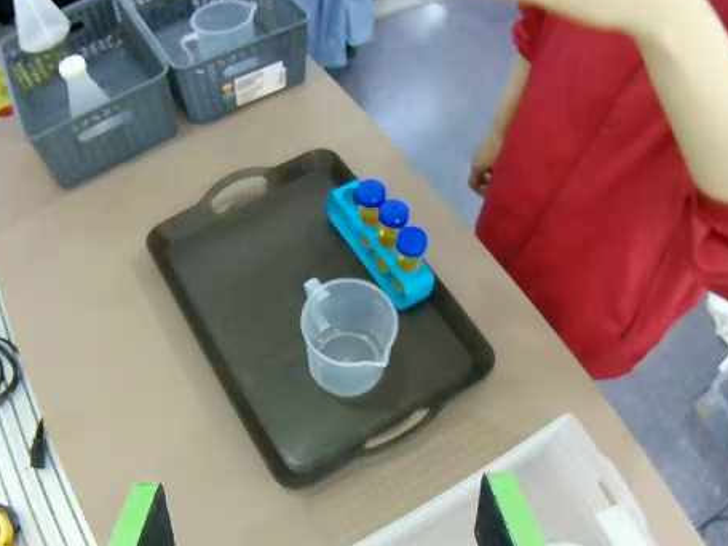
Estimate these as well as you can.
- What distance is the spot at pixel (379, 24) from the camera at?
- 96.1 in
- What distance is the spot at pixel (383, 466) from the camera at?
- 23.9 in
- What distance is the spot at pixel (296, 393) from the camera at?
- 25.3 in
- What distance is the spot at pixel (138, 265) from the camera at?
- 28.5 in
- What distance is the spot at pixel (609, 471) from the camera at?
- 21.3 in
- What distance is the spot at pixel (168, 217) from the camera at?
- 28.7 in
